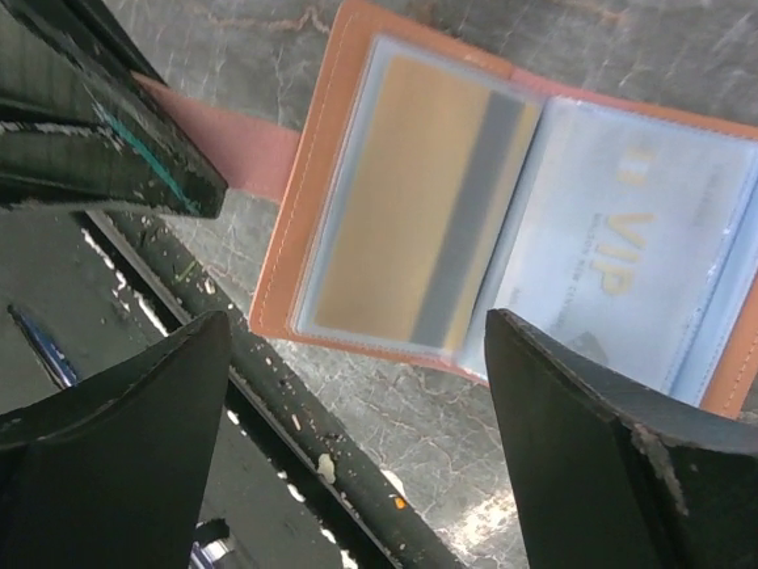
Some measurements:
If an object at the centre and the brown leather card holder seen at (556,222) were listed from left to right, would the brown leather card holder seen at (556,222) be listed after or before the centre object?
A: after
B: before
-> A
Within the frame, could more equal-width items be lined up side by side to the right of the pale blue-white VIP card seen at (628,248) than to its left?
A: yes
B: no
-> B
